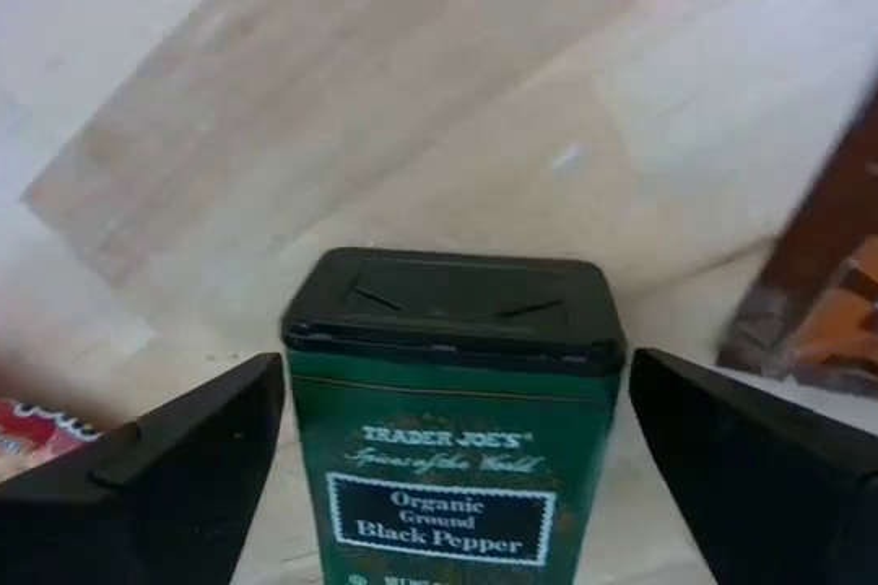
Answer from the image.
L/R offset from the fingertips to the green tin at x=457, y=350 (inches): left: 0.2
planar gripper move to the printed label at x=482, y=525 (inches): right: 0.1, down: 0.9
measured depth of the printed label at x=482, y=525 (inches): 4.0
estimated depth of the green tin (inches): 3.3
